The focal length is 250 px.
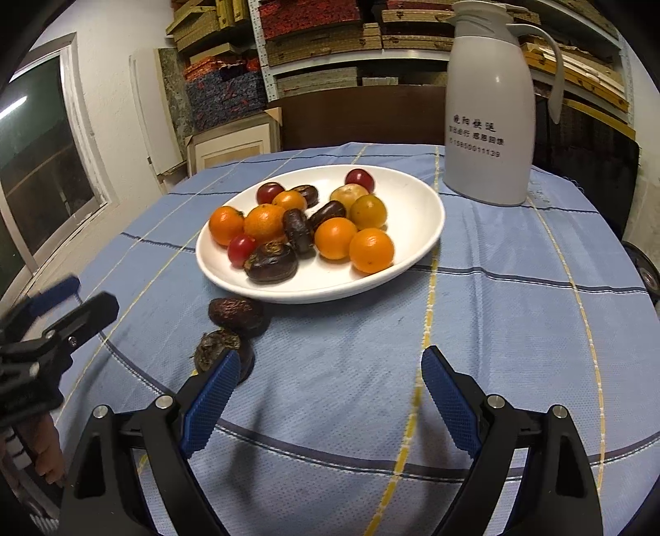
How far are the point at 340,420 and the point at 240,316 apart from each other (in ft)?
0.307

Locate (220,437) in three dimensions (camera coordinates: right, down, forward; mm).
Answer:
(-71, 100, 128)

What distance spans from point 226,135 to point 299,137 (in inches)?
16.35

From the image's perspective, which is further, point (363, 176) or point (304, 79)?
point (304, 79)

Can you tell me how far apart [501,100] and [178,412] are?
1.254ft

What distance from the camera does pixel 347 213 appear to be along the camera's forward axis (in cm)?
25.0

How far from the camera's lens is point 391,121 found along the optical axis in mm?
902

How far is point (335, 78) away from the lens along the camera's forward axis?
2.880 ft

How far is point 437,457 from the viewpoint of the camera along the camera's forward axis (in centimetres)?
10.3

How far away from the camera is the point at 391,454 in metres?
0.111

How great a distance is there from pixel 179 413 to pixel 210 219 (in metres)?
0.224

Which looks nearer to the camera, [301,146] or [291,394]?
[291,394]

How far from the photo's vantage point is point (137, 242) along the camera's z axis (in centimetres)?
35.8

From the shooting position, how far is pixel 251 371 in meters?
0.163

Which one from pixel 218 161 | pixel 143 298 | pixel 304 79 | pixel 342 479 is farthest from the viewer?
pixel 218 161

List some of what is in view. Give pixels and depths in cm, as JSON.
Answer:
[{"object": "round plate", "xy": [416, 206], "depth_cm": 25.7}]

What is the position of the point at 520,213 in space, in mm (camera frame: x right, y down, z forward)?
(252, -90, 262)

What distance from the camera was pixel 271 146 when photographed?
3.501 ft
